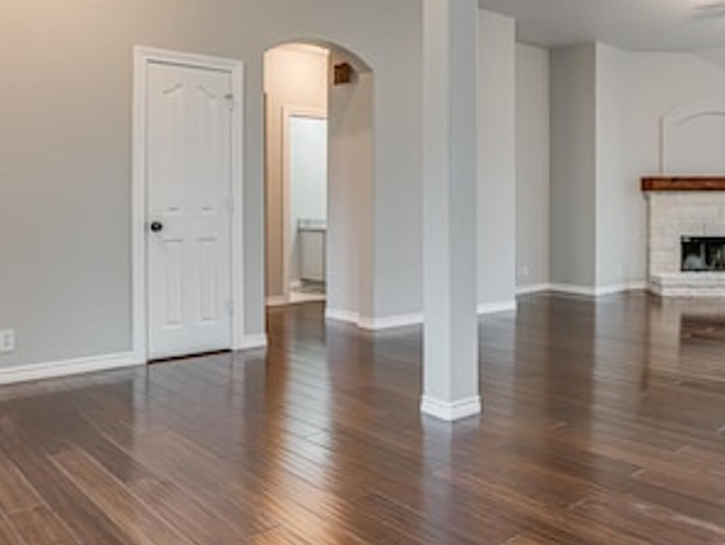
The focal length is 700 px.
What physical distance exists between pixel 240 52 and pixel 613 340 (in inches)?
148

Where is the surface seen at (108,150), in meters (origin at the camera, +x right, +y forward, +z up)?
(-1.68, 4.96, 0.85)

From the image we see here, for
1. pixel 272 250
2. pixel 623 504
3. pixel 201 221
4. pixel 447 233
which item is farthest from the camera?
pixel 272 250

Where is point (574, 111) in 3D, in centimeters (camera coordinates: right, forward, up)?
(268, 841, 203)

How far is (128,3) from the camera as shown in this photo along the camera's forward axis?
494 cm

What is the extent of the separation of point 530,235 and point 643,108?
2.30 meters

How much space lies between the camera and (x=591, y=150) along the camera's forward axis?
825 cm

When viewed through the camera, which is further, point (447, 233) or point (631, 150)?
point (631, 150)

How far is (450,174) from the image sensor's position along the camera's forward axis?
363cm

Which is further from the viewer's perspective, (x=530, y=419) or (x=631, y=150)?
(x=631, y=150)

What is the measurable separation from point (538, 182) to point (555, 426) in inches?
223

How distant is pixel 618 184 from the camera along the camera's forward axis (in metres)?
8.60

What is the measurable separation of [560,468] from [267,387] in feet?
6.79

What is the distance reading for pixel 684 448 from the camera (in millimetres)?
3192

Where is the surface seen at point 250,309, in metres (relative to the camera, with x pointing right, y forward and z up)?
(-0.83, 5.66, -0.26)

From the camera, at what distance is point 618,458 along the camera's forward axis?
10.2 ft

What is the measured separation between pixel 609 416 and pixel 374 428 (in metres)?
1.25

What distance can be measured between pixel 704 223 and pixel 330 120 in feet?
17.3

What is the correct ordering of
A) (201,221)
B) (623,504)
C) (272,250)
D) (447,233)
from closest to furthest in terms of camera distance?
1. (623,504)
2. (447,233)
3. (201,221)
4. (272,250)

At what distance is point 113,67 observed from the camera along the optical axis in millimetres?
4926

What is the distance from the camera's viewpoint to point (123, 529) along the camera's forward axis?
2703 millimetres

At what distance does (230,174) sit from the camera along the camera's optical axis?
5487 mm

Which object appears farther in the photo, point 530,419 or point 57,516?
point 530,419
